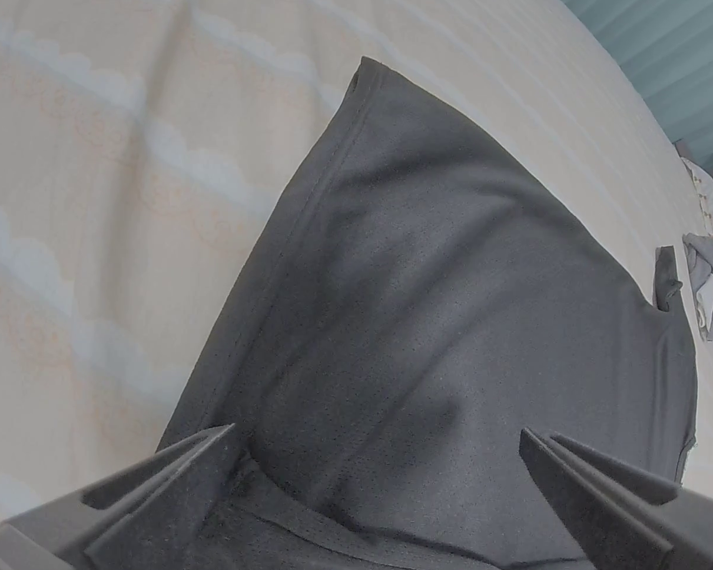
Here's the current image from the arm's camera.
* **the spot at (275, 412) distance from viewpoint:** 0.097 metres
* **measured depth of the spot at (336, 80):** 0.148 metres
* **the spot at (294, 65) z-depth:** 0.140 metres
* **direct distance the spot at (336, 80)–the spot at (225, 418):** 0.168 metres
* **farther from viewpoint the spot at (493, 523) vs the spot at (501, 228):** The spot at (501, 228)
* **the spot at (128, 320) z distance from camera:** 0.091 metres
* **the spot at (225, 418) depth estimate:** 0.092 metres
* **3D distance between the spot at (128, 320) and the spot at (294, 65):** 0.144 metres
